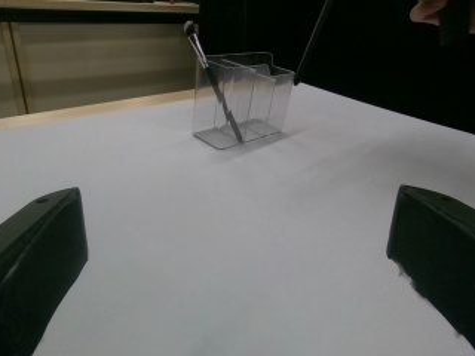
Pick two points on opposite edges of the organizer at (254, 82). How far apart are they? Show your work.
Physical span ≈ 11.9 cm
Opposite edges: (243, 54), (243, 141)
Span in pixels = 141 - 54 = 87 px
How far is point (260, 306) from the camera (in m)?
0.208
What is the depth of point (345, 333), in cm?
19.6
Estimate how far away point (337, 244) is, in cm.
26.7
